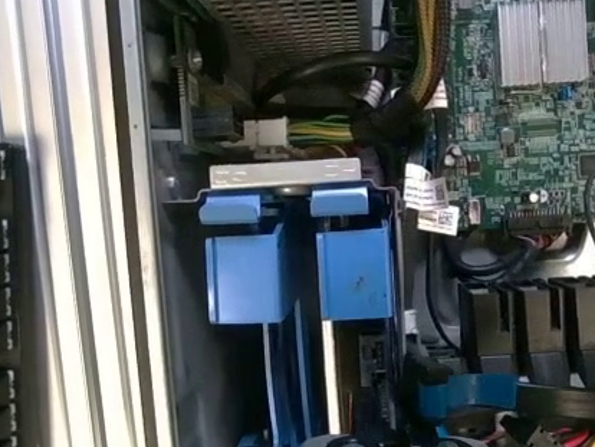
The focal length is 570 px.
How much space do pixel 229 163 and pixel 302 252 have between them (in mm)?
47

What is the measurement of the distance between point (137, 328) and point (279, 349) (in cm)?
5.7

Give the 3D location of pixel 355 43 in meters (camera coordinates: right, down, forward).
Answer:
(0.024, -0.073, 0.230)

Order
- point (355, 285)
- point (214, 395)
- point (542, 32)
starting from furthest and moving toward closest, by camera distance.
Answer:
point (542, 32) → point (214, 395) → point (355, 285)

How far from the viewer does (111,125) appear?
0.344 metres

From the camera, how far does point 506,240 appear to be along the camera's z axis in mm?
292

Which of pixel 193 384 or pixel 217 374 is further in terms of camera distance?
pixel 217 374

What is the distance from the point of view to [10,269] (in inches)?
13.06

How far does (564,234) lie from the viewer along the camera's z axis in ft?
0.961

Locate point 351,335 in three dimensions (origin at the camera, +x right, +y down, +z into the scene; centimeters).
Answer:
(1.7, 3.5, 17.4)

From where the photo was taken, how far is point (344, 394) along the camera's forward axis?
0.579ft

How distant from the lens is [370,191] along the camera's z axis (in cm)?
16.6

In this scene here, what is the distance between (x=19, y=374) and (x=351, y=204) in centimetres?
26.8

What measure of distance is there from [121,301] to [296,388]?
177 mm

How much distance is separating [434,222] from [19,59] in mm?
265

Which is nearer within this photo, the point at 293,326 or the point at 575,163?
the point at 293,326

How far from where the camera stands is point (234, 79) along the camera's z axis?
21.4 centimetres

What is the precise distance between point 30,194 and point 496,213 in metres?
0.269

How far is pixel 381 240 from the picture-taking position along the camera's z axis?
0.539 ft

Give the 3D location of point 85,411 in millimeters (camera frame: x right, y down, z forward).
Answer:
(-130, 116, 356)

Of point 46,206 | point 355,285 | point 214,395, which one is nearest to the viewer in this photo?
point 355,285

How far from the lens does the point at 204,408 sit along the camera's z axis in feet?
0.653

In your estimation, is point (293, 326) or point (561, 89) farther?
point (561, 89)
